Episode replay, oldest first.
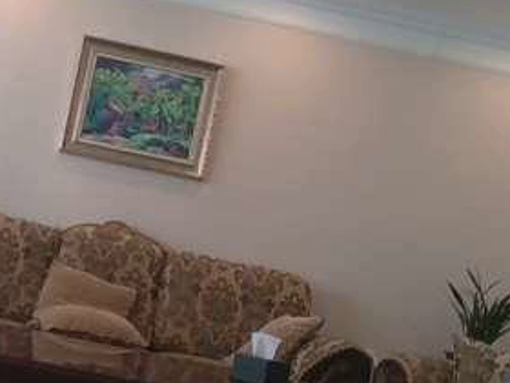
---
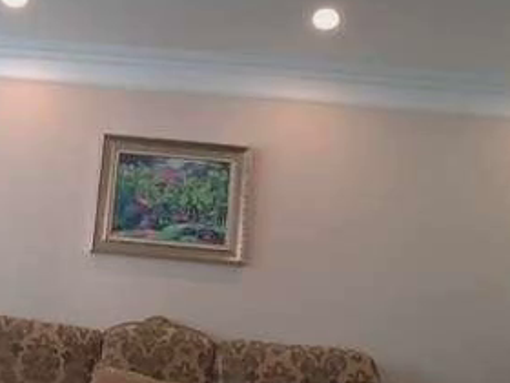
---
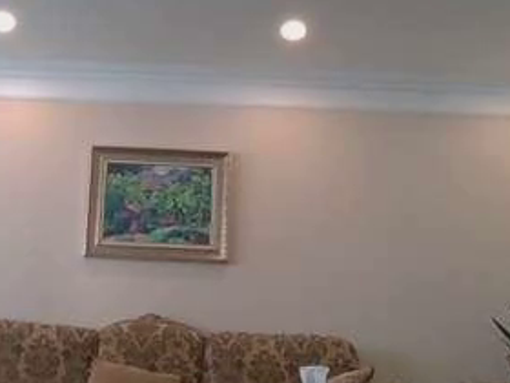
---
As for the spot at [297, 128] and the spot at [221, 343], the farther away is the spot at [297, 128].
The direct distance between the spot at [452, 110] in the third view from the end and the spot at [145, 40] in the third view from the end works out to 1.77 metres.
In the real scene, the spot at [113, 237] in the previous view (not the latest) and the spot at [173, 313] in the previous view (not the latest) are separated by 0.50 metres, point to point.
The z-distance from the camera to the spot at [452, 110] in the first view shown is 4.32 metres.
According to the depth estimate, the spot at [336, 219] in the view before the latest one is 3.91 metres from the camera.
